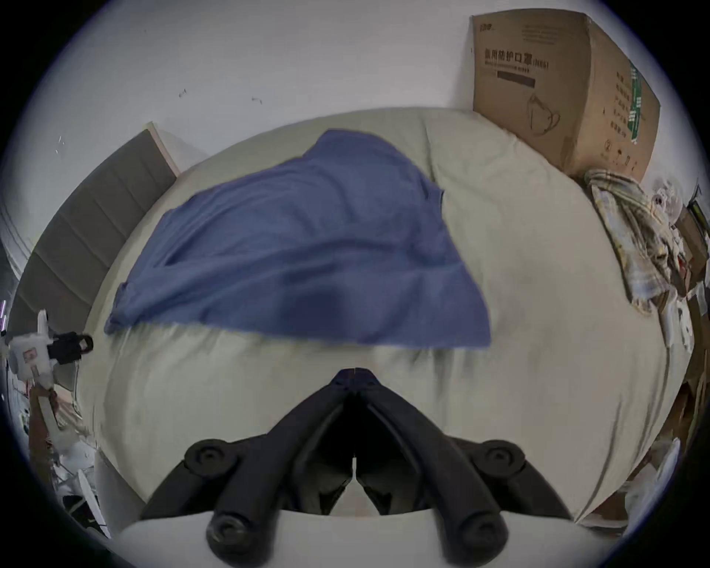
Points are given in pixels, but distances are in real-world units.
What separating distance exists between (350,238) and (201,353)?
0.683 feet

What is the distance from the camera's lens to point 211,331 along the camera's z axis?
0.191 metres

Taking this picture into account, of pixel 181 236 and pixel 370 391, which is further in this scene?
pixel 181 236

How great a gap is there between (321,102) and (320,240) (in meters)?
0.823

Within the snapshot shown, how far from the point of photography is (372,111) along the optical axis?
62.2cm

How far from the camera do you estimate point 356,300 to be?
0.589ft

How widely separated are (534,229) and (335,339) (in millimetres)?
286

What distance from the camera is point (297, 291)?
192 millimetres

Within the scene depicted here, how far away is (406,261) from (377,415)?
15.3 cm

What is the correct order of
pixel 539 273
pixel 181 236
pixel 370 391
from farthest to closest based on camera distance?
pixel 181 236, pixel 539 273, pixel 370 391

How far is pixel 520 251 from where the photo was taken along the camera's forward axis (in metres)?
0.193

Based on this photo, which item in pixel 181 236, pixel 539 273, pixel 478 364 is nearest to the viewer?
pixel 478 364

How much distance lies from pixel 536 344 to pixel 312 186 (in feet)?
1.195

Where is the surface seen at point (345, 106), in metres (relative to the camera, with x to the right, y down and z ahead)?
(-0.040, -0.736, 0.666)

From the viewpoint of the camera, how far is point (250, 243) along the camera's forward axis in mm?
257

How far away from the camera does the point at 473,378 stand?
135 mm

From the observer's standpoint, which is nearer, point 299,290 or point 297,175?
point 299,290

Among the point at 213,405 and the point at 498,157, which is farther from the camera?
the point at 498,157

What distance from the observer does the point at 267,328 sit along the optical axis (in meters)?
0.178

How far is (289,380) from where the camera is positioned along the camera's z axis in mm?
158

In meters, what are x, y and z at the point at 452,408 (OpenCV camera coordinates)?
(0.071, 0.091, 0.126)

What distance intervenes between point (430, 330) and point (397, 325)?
2.8cm

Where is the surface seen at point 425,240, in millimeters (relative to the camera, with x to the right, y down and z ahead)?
(75, -46, 212)
